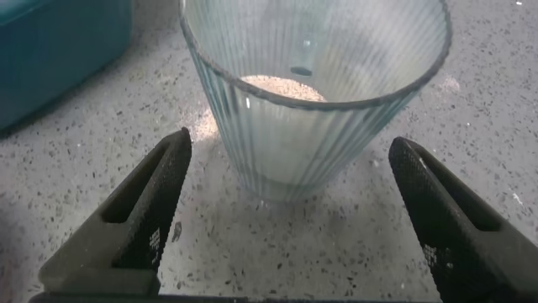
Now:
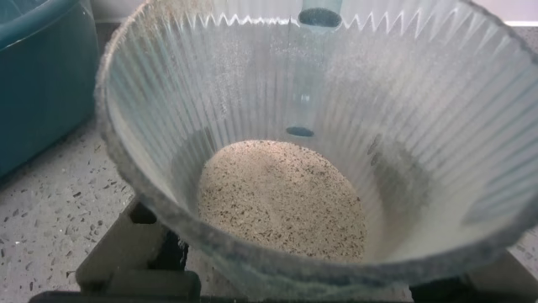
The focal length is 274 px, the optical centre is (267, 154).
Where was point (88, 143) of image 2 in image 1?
[124, 73]
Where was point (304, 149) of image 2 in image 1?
[303, 86]
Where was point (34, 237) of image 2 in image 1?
[91, 142]
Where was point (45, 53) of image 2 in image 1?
out of view
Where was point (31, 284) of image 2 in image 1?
[93, 174]
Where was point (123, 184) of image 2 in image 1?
[155, 107]
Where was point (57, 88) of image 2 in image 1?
[106, 22]
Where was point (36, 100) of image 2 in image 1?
[91, 31]
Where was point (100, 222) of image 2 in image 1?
[139, 134]
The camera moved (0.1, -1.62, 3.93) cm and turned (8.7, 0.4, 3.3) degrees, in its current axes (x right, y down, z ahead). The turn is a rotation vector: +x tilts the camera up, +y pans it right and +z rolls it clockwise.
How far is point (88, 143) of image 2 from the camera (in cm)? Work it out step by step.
Same point in image 1: (124, 73)
Lens distortion: small
With the camera's turn undone = (124, 73) rotated by (-8.7, -0.4, -3.3) degrees = (123, 124)
Shift in x = 123 - 88 = 35 px
Pixels from centre = 123 - 267 = -144 px
Depth = (focal length * move right - pixels from centre * move ahead) / shift = (274 * 0.1 - (-144) * 3.93) / 35 = (27.4 - (-565.92)) / 35 = 593.32 / 35 = 17.0 cm
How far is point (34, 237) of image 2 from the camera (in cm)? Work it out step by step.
Same point in image 1: (91, 142)
Lens distortion: small
With the camera's turn undone = (91, 142) rotated by (-8.7, -0.4, -3.3) degrees = (88, 194)
Shift in x = 88 - 34 = 54 px
Pixels from centre = 88 - 267 = -179 px
Depth = (focal length * move right - pixels from centre * move ahead) / shift = (274 * 0.1 - (-179) * 3.93) / 54 = (27.4 - (-703.47)) / 54 = 730.87 / 54 = 13.5 cm
